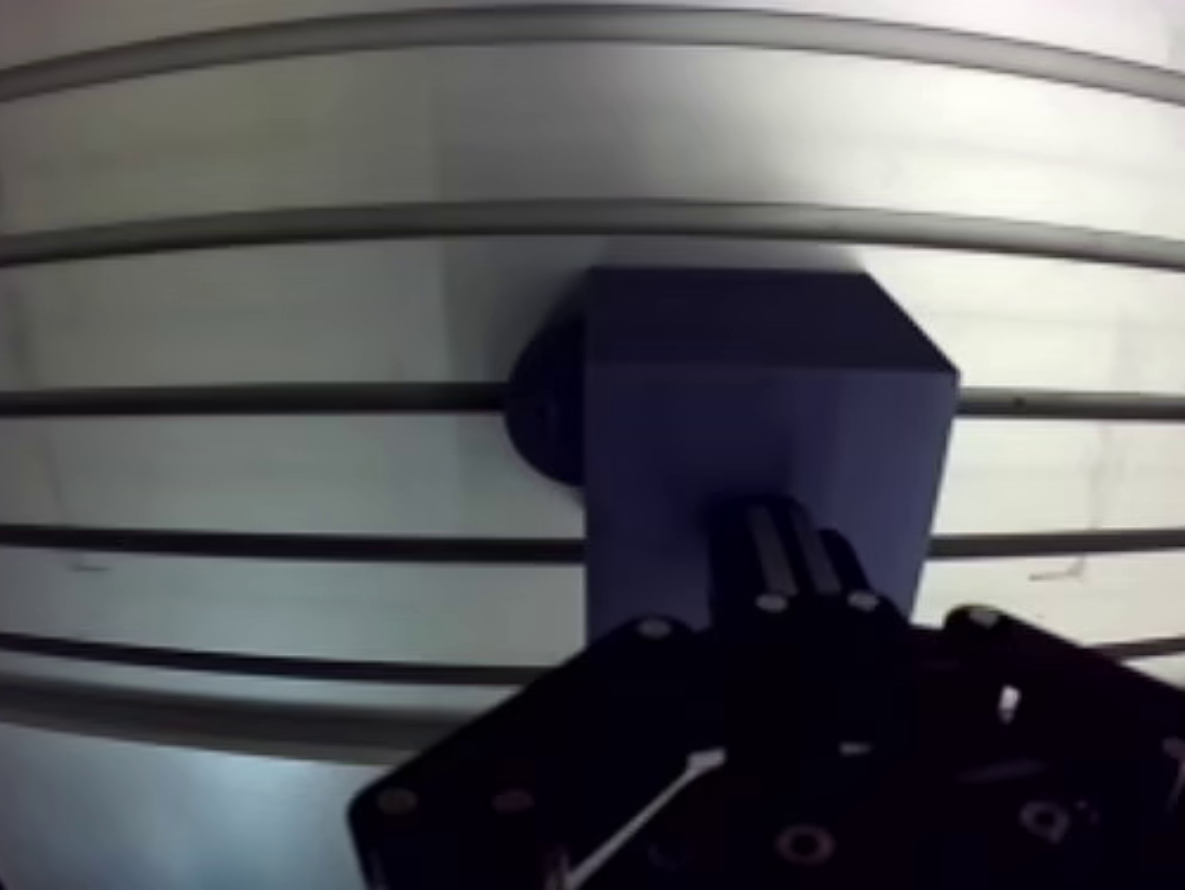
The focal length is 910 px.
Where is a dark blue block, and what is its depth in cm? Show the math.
Pixel: (772, 387)
Edges: (584, 453), (944, 449)
Apparent size = sqrt((944 - 584)^2 + (453 - 449)^2) = 360 px
Actual size ≈ 7.4 cm
Distance from the camera = focal length * actual size / apparent size = 910 * 7.4 / 360 = 18.7 cm
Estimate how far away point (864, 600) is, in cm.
13.7
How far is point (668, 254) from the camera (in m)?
0.230
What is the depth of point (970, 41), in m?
0.209
